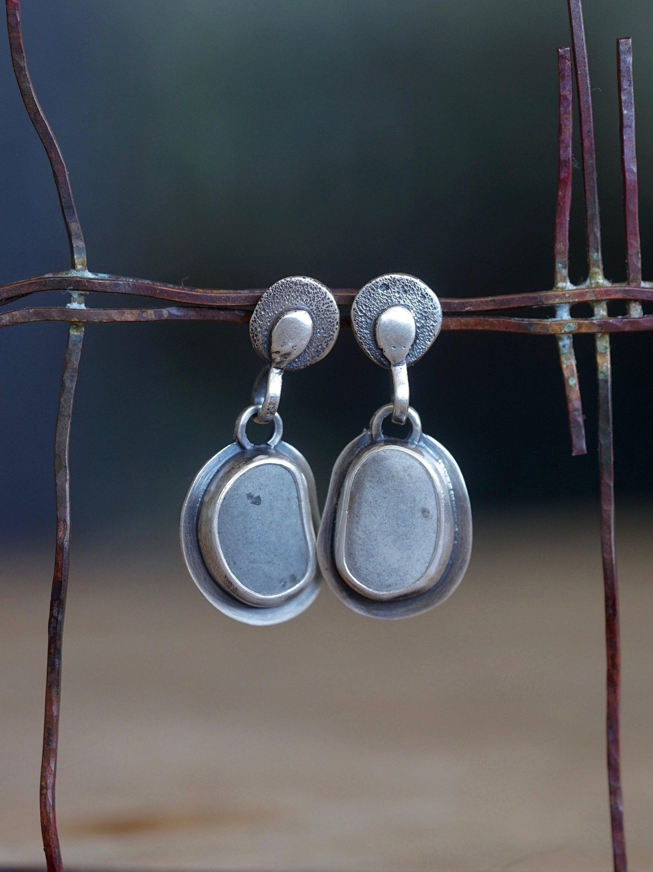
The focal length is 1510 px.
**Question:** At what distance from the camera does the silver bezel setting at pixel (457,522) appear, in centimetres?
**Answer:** About 17.1cm

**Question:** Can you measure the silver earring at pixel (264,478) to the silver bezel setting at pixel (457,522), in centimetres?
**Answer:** About 2.2cm

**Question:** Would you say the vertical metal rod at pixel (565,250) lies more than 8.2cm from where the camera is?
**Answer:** Yes

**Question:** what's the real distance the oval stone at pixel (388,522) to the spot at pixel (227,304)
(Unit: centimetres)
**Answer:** About 3.0cm

